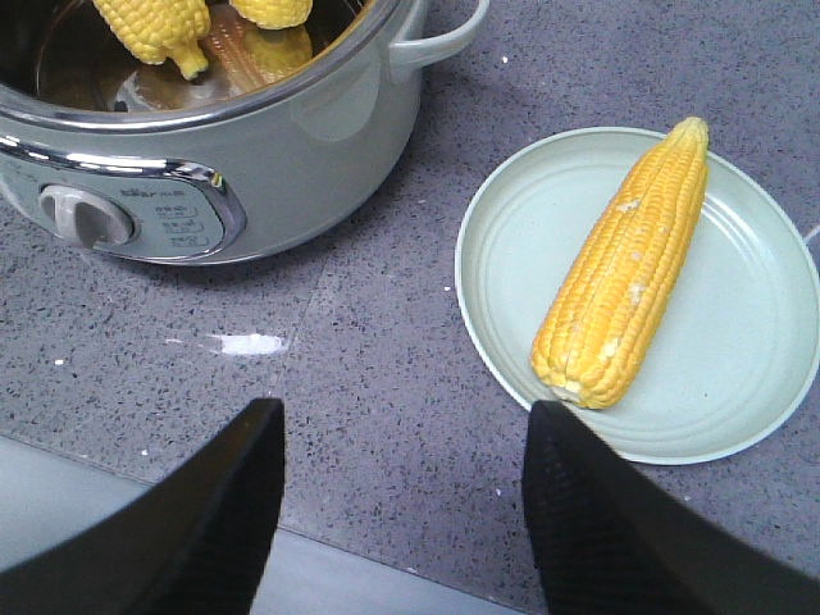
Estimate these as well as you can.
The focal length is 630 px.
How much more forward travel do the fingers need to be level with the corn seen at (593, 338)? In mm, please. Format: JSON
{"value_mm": 177}
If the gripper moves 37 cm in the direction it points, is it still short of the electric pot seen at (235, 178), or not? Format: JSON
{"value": false}
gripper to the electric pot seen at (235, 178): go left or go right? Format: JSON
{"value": "left"}
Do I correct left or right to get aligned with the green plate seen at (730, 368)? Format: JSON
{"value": "right"}
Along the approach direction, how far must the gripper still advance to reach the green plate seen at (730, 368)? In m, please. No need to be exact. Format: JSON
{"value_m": 0.20}
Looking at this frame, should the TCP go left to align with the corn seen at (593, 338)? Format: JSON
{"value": false}
